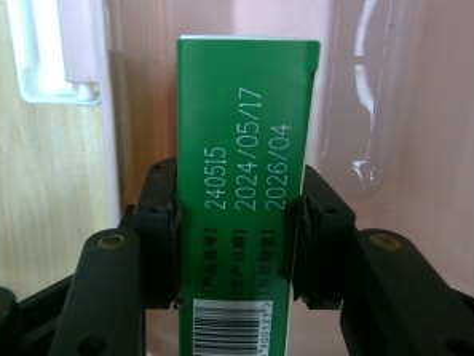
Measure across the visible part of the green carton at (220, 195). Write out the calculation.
Actual size ~ 2.8 cm
Edges: (177, 195), (300, 196)
Size in pixels = sqrt((300 - 177)**2 + (196 - 195)**2) = 123 px
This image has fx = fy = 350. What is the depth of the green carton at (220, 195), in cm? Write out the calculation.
Depth = focal length * actual size / size in pixels = 350 * 2.8 / 123 = 8.0 cm
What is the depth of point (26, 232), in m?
0.236
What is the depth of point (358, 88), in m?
0.212
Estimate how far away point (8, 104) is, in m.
0.211
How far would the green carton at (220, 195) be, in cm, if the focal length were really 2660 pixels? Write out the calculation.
Depth = focal length * actual size / size in pixels = 2660 * 2.8 / 123 = 60.6 cm
